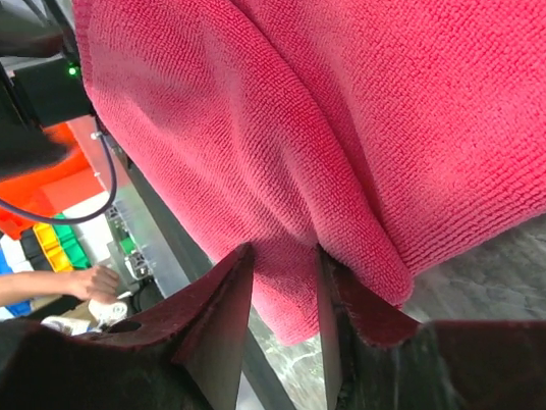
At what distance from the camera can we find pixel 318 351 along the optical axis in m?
0.238

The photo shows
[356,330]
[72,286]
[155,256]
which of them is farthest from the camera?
[72,286]

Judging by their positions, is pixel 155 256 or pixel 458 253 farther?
pixel 155 256

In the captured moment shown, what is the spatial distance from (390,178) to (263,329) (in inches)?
9.62

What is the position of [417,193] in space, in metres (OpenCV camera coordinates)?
(0.037, -0.003, 0.100)

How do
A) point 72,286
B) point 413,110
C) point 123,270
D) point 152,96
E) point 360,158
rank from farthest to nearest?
point 123,270 → point 72,286 → point 152,96 → point 360,158 → point 413,110

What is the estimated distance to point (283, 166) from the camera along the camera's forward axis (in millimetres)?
121

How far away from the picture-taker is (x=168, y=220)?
0.425m

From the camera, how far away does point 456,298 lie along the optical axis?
118 millimetres

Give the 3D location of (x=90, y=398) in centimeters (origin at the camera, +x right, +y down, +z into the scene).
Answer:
(-2.0, 2.1, 4.6)

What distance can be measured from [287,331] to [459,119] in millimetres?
109

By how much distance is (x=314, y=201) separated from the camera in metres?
0.118

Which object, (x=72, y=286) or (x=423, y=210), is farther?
(x=72, y=286)

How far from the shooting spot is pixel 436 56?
0.081 m

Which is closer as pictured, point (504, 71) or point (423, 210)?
point (504, 71)

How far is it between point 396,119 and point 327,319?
0.175 ft

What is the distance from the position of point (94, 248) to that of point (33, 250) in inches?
11.43

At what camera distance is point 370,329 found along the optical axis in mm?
72

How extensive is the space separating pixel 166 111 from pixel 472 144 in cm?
10.3

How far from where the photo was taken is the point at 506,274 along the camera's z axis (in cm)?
9.9

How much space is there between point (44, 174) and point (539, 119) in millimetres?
1216

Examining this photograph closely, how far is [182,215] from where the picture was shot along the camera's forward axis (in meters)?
0.170

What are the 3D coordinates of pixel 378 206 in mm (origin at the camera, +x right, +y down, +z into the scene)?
(30, 0, 114)
